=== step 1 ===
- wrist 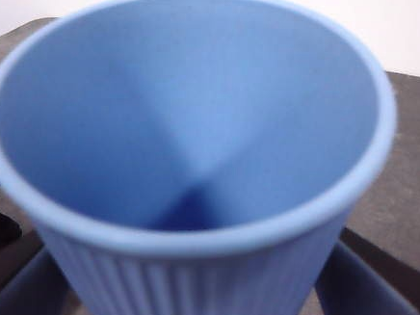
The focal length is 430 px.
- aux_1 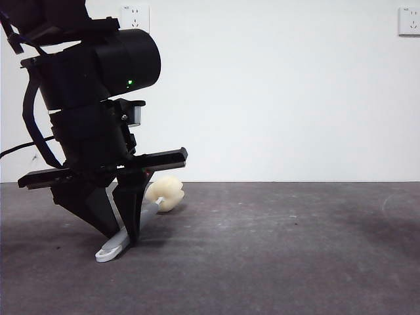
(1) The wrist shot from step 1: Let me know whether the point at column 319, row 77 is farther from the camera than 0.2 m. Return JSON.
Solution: {"value": false}
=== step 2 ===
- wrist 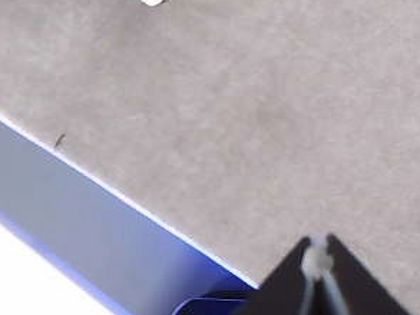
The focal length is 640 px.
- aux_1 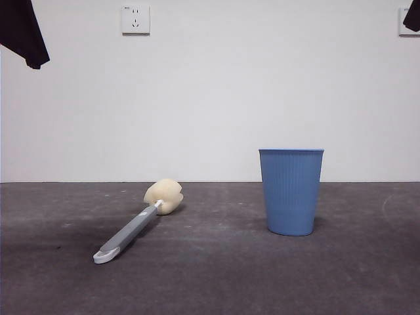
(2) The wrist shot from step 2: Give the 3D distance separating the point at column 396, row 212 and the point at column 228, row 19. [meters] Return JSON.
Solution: {"value_m": 0.155}
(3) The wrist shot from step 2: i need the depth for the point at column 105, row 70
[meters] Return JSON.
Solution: {"value_m": 0.411}
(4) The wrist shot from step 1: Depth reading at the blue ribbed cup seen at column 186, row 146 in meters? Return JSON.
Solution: {"value_m": 0.132}
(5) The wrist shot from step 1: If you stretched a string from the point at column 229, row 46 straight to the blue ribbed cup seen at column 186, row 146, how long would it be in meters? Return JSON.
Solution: {"value_m": 0.036}
